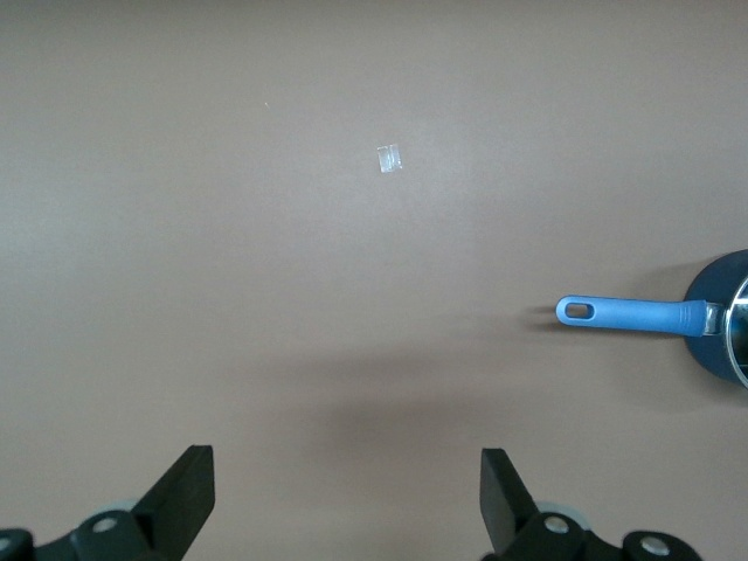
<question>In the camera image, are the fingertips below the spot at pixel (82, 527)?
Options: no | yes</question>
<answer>no</answer>
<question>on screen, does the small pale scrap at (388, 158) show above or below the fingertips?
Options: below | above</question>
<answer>above</answer>
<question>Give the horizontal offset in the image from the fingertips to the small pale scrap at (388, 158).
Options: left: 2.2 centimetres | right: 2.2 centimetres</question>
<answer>right: 2.2 centimetres</answer>
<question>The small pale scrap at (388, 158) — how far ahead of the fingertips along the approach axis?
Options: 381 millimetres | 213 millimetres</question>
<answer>381 millimetres</answer>
